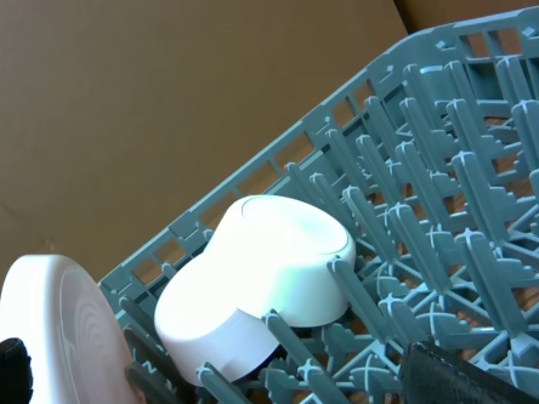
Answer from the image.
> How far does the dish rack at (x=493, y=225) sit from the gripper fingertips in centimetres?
approx 25.7 cm
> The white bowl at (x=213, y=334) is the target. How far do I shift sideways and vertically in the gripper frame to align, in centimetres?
left 0.3 cm, down 11.4 cm
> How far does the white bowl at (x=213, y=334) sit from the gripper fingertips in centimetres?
approx 18.1 cm
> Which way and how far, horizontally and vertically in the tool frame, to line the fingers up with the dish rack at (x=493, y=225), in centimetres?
right 18.8 cm, down 4.5 cm
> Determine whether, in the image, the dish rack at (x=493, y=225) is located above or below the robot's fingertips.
above
